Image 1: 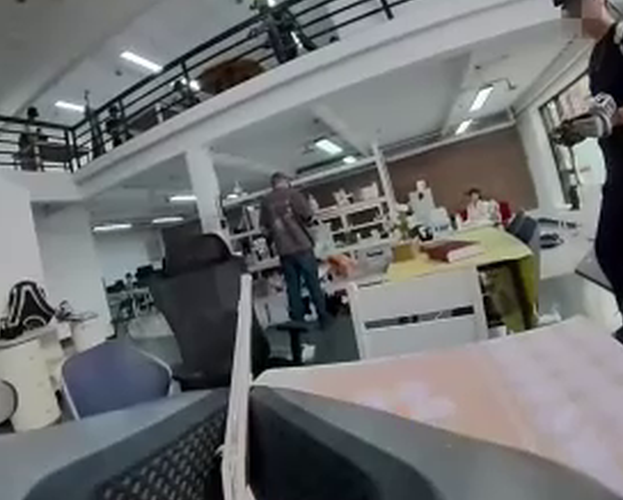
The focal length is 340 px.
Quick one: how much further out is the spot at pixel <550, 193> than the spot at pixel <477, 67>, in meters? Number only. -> 2.13
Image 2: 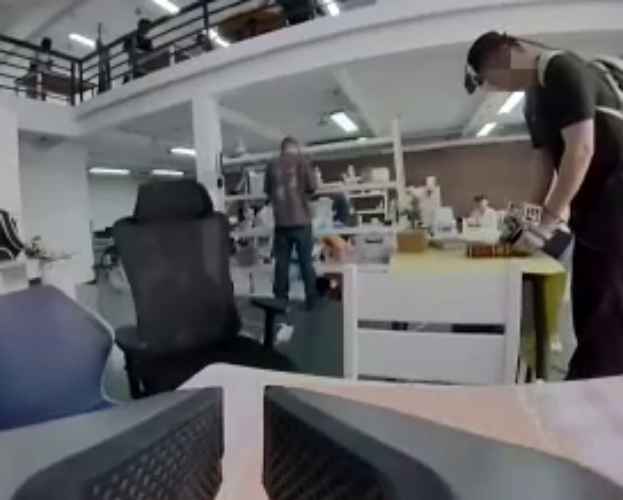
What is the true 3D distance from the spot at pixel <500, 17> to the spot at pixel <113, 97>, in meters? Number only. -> 4.50
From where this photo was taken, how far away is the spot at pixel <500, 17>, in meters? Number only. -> 2.60
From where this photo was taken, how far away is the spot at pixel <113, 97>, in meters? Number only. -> 3.81
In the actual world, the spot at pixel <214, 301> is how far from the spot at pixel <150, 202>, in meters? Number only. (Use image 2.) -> 0.49
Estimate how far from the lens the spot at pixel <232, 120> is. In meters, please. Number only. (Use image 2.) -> 4.60
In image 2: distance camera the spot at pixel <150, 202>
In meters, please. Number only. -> 1.29
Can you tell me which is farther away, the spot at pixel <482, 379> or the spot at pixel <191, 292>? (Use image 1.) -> spot at pixel <191, 292>
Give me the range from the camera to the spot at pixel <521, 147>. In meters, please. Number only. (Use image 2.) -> 5.99
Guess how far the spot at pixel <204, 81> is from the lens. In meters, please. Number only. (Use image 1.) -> 4.19
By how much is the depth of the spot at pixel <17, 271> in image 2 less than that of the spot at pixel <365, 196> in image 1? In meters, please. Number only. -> 1.21
